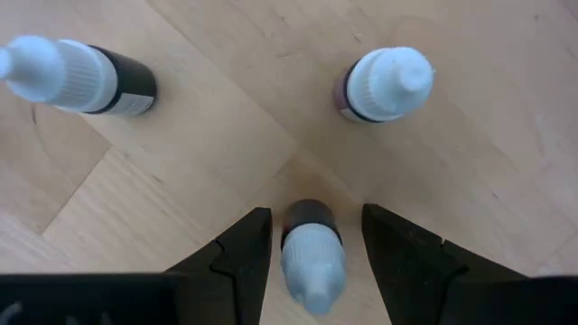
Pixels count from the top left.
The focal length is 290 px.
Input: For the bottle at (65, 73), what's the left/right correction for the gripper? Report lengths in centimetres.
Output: Left: 6.0 cm
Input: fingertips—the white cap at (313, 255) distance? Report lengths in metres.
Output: 0.039 m
